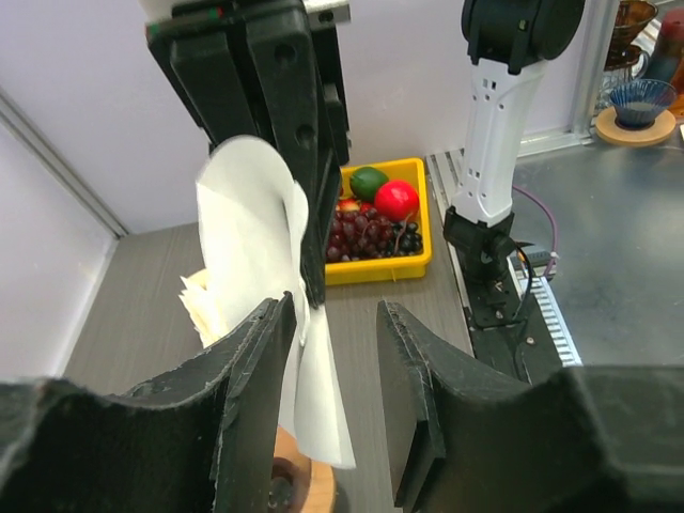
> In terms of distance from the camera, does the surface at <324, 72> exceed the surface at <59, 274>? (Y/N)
N
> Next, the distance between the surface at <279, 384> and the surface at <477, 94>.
0.412 m
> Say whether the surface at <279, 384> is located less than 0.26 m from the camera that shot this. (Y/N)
Y
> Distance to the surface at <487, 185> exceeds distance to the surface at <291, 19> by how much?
0.348 m
